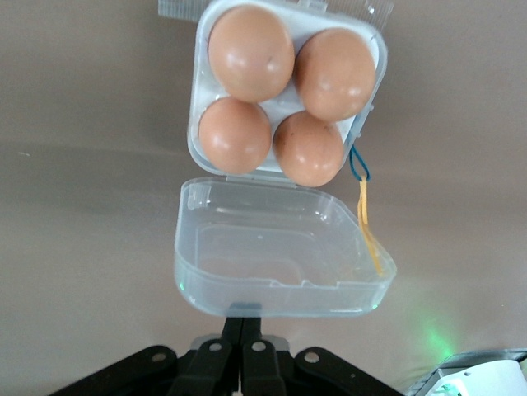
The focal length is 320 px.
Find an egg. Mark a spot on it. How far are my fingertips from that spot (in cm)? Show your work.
Where the fingertips would meet: at (246, 322), depth ≈ 16.4 cm
Egg: at (251, 49), depth ≈ 14.7 cm
Forward = object depth - fingertip depth = 14.7 - 16.4 = -1.7 cm
Right of the fingertips ≈ 0.4 cm
Down from the fingertips ≈ -13.2 cm
Straight-line distance = √(forward² + right² + down²) = √((-1.7)² + 0.4² + (-13.2)²) = 13.3 cm
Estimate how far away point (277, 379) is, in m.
0.092
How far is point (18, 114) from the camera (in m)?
0.199
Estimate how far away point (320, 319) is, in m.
0.417
